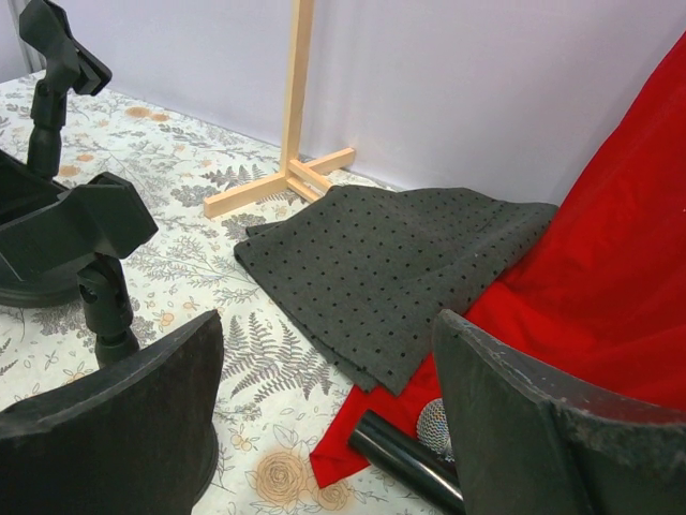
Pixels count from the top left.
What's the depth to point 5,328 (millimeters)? 417mm
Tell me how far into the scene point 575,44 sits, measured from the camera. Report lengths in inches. 21.7in
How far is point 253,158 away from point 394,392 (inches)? 17.7in
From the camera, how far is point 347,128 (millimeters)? 722mm
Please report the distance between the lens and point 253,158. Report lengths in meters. 0.717m
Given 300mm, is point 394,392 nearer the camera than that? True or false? false
